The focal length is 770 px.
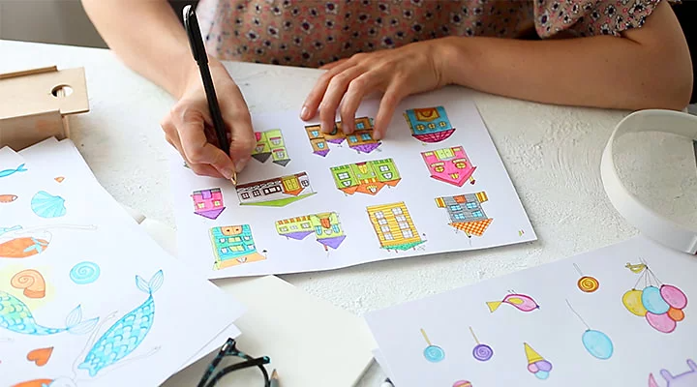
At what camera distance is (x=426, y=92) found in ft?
2.83

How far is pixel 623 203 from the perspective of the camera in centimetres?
73

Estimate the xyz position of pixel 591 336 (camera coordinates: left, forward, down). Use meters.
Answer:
(-0.20, 0.62, 0.12)

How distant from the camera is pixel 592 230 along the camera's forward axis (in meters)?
0.72

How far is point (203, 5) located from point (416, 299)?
0.62 metres

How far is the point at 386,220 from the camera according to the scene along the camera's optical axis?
0.71 meters

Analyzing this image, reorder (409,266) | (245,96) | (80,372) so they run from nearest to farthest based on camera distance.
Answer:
1. (80,372)
2. (409,266)
3. (245,96)

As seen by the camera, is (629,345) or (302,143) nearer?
(629,345)

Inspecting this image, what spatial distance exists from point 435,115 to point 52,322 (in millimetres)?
441

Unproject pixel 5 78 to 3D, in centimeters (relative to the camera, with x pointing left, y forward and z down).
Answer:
(35, 78, -12)

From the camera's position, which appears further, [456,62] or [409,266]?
[456,62]

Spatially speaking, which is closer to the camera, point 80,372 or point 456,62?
point 80,372

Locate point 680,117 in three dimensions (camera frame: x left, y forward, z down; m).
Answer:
(-0.35, 0.81, -0.08)

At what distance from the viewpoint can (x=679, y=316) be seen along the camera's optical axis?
2.10 feet

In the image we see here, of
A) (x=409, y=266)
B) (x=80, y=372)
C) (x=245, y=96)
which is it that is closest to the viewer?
(x=80, y=372)

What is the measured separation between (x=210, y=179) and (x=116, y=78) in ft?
0.65

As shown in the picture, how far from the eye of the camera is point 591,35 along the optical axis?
90 centimetres

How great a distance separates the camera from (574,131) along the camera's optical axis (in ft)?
2.69

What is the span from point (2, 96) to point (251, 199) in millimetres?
270

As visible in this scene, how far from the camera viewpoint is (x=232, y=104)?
2.58 ft

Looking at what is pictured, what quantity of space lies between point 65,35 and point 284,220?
736mm

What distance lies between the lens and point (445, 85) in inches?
34.2

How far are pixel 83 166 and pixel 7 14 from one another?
555 millimetres
